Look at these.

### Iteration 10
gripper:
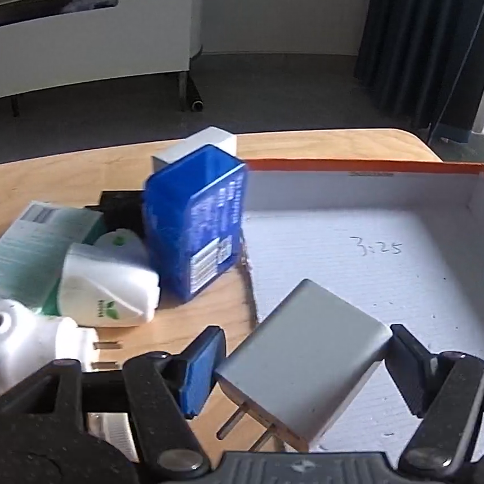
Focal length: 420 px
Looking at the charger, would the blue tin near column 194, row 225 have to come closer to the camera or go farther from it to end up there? closer
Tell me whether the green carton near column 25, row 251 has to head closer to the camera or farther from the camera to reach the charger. closer
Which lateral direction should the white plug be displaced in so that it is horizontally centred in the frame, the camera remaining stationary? right
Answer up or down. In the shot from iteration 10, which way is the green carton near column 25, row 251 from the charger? up

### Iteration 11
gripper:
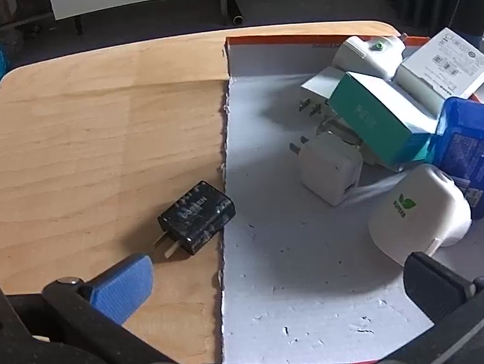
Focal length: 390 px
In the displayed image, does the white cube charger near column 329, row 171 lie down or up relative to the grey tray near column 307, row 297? up
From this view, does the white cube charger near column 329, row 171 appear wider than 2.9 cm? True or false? true
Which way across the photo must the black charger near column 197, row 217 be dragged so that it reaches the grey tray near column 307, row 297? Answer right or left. right
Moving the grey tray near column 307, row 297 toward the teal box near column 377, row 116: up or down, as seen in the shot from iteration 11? up
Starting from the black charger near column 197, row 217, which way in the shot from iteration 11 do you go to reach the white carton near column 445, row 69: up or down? up
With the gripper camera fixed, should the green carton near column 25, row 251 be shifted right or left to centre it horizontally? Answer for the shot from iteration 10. right
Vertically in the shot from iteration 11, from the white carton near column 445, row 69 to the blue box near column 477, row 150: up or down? down
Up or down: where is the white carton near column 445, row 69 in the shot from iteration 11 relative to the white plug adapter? up
